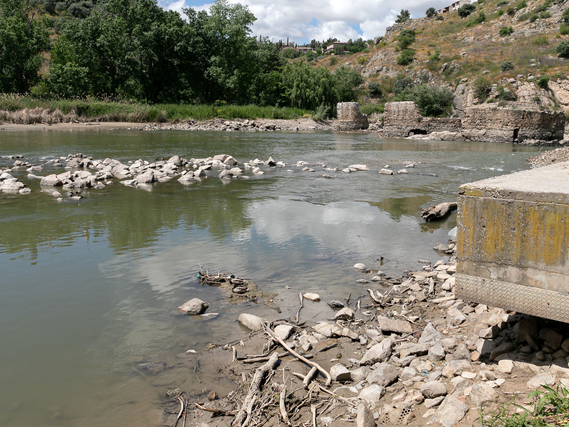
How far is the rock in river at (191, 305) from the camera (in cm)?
443.0
